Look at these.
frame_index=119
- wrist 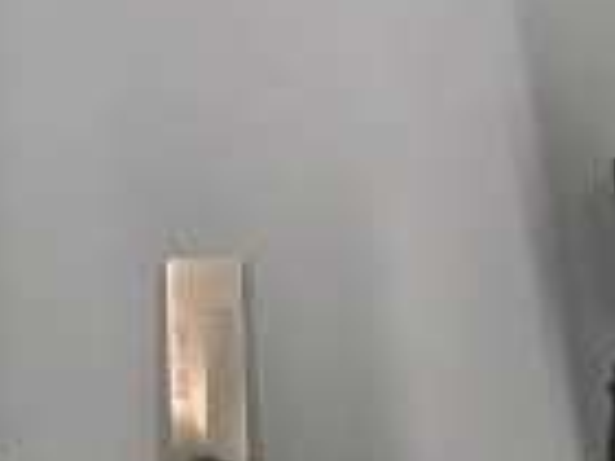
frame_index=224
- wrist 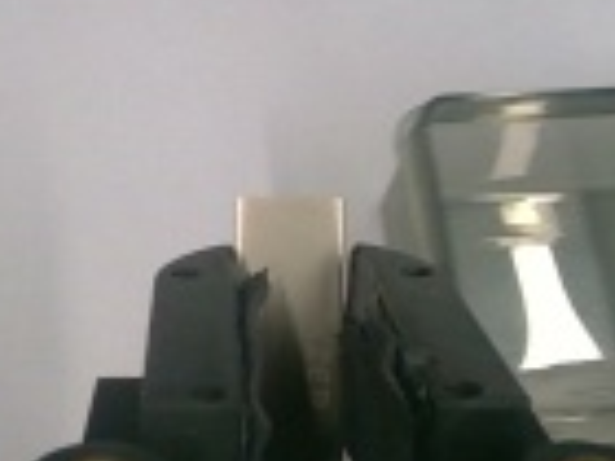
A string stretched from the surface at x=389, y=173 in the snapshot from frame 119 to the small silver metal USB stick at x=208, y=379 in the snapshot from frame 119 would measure 1.8 in.
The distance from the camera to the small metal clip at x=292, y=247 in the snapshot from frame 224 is 4.1 in.
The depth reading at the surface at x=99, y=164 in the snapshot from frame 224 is 7.8 in.
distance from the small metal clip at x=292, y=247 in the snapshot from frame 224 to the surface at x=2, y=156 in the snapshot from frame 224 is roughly 4.5 in
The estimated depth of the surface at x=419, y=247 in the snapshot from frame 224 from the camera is 6.5 in.
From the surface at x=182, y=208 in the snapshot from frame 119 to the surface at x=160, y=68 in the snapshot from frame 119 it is 1.0 in.
